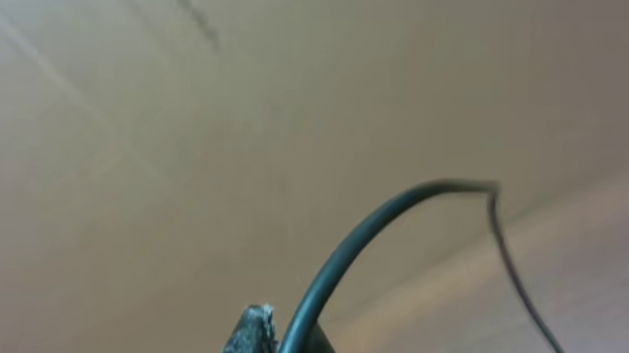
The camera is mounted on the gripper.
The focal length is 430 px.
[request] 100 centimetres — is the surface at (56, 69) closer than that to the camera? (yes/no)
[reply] yes
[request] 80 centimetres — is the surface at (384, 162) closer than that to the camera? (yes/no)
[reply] yes
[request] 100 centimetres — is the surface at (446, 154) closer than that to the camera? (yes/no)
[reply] yes
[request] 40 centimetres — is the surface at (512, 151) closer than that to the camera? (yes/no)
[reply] no
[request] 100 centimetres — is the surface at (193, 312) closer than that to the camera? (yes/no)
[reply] yes
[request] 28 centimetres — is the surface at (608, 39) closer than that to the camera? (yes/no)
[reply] no
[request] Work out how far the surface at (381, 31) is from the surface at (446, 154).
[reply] 21.1 centimetres
